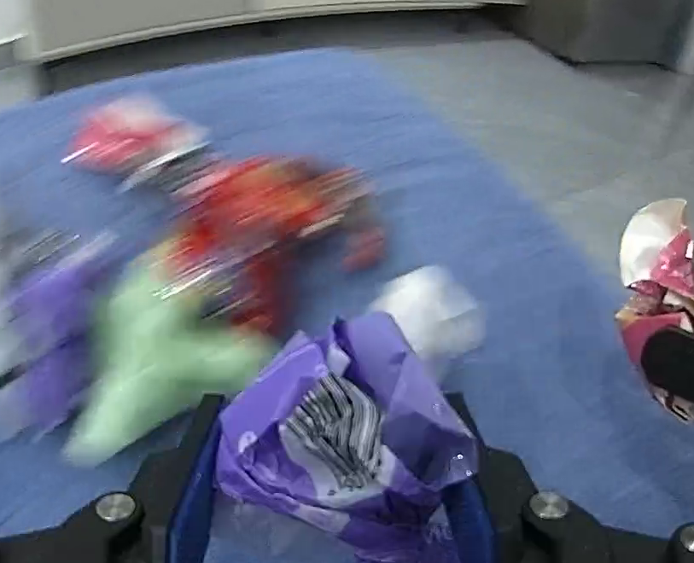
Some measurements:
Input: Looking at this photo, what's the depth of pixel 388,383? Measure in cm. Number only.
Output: 9.7
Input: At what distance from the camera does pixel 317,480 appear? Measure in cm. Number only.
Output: 9.2
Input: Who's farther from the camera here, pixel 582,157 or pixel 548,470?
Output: pixel 582,157
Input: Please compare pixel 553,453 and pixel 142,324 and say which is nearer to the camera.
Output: pixel 142,324
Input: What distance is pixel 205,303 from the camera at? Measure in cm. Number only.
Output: 20.8
